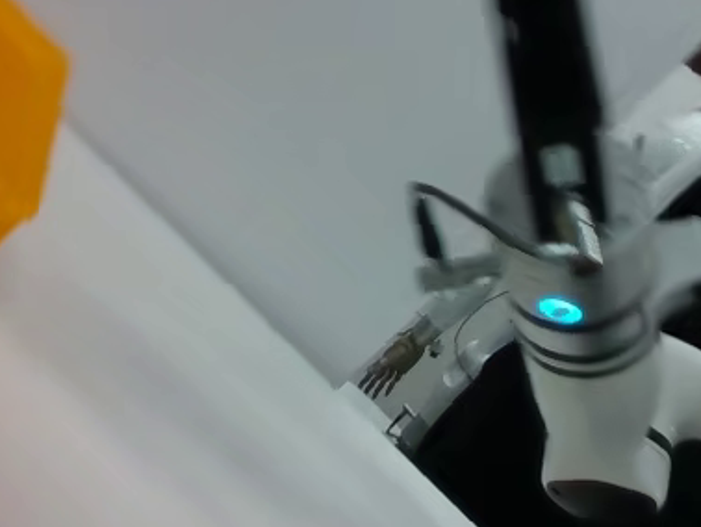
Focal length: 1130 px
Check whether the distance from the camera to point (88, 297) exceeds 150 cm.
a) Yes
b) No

b) No

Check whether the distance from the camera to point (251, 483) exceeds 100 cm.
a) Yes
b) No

b) No

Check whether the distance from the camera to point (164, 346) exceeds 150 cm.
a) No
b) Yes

a) No

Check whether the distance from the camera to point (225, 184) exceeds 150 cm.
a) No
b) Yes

a) No

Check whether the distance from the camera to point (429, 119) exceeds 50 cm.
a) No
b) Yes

b) Yes

